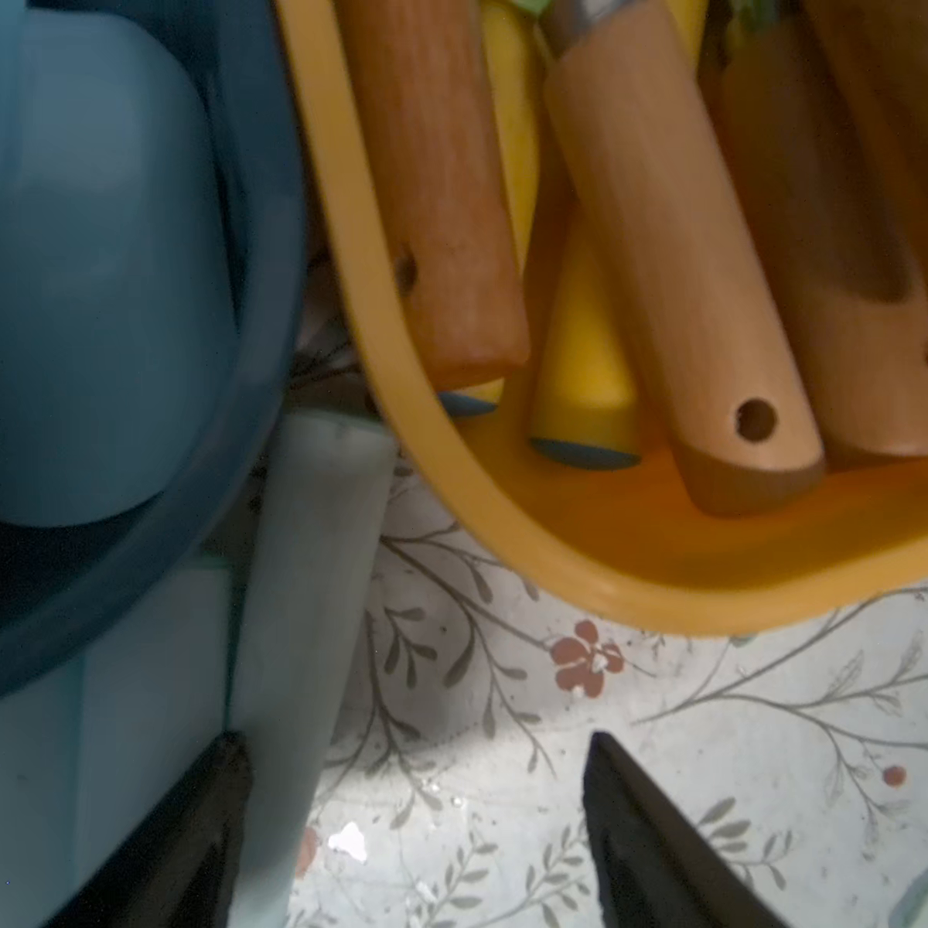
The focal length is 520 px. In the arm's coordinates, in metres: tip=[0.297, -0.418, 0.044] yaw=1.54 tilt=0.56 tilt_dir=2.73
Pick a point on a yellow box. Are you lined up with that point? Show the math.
Yellow box: at (838, 530)
Going straight down, the gripper lands at: (384, 696)
Error right in the image ≈ 0.061 m
Error up in the image ≈ 0.039 m
Image right, in the arm's axes = (cos(yaw), sin(yaw)) = (cos(1.54), sin(1.54)) = (0.031, 1.000)
Image up, in the arm's axes = (-sin(yaw), cos(yaw)) = (-1.000, 0.031)
Move = error right · image right + error up · image up = 0.061 · (0.031, 1.000) + 0.039 · (-1.000, 0.031) = (-0.037, 0.062) m
Target = tip + move = (0.297, -0.418) + (-0.037, 0.062) = (0.260, -0.356) m
Distance to move = √((-0.037)² + 0.062²) = 0.072 m
Lined up (within 0.02 m)? 0.072 ≥ 0.02, so no
